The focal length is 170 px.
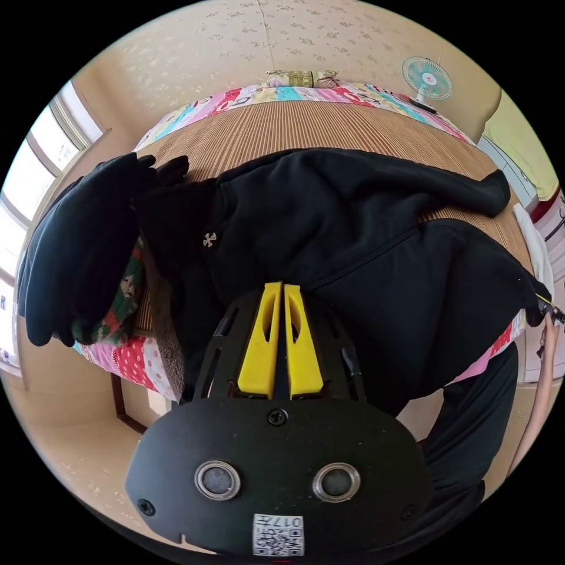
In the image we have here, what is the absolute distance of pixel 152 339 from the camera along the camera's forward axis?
236 mm

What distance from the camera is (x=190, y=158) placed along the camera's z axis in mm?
402

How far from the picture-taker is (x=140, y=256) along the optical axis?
0.244m

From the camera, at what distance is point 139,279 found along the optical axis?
0.247m
